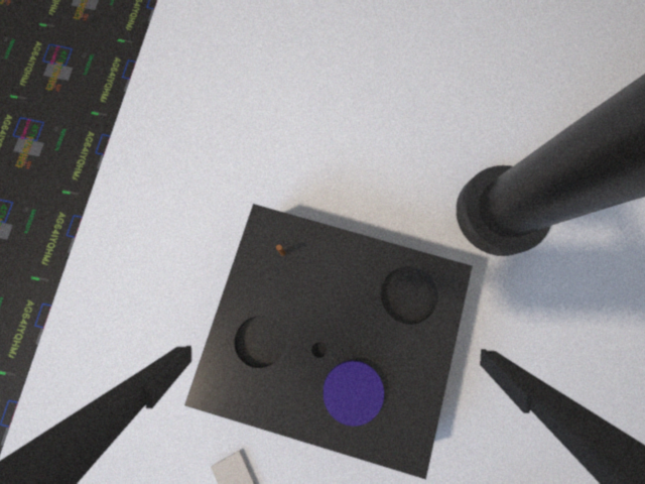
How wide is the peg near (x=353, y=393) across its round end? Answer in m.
0.05m
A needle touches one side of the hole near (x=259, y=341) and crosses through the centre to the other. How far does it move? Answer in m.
0.04m
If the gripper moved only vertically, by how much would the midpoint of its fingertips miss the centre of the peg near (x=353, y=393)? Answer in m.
0.05m
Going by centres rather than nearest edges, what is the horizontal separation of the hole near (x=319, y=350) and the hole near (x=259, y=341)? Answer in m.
0.05m
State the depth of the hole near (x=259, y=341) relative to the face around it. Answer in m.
0.01m
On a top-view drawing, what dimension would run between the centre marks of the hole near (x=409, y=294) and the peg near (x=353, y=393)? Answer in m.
0.09m
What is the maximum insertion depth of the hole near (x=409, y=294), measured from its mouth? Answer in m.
0.01m
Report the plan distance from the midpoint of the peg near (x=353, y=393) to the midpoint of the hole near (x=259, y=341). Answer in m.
0.08m
